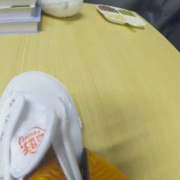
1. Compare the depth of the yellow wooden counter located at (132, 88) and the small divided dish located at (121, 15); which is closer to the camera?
Pretty sure it's the yellow wooden counter.
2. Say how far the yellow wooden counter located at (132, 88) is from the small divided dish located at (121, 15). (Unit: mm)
I get 359 millimeters.
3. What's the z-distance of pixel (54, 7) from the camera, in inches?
Depth: 13.5 inches.
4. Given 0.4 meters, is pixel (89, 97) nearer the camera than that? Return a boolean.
true
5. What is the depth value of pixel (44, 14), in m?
Approximately 0.397 meters.
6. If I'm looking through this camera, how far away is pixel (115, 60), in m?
0.307 meters, roughly.
